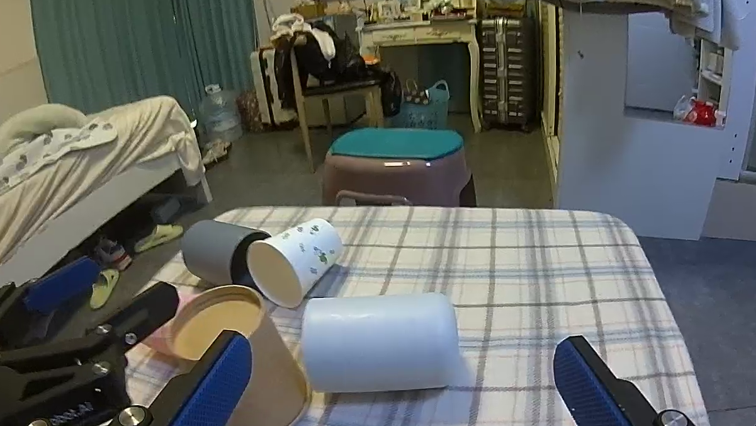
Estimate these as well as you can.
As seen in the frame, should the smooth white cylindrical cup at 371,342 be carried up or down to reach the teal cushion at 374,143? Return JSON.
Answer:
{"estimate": "up"}
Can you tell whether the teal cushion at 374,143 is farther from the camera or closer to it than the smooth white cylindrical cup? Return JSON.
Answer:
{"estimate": "farther"}
